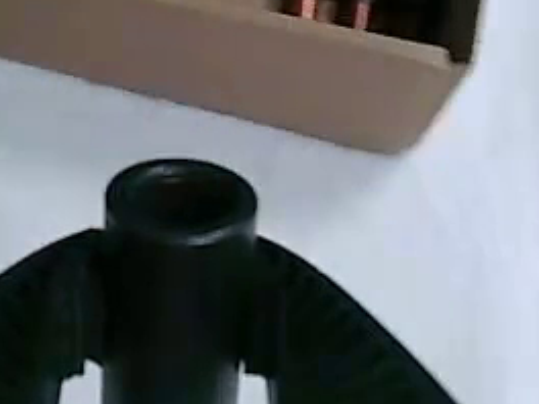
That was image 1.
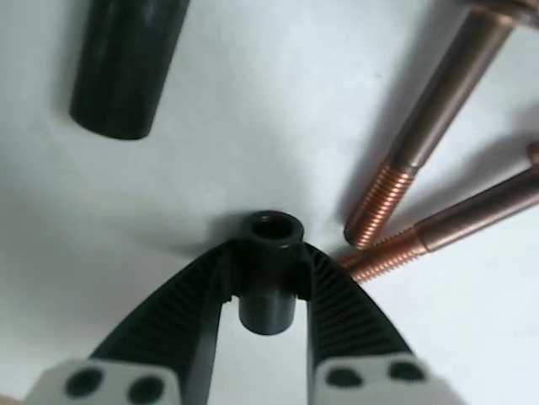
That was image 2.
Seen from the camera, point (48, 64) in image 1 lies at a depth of 33.2 centimetres.
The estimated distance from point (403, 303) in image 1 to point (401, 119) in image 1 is 6.2 centimetres.
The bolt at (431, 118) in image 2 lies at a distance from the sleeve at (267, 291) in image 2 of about 6.8 centimetres.
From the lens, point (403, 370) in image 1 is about 10.8 centimetres away.
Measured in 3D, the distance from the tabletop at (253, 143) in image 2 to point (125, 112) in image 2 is 3.2 centimetres.
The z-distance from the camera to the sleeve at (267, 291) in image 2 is 11.8 centimetres.
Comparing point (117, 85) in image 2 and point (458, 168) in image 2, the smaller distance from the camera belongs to point (117, 85) in image 2.
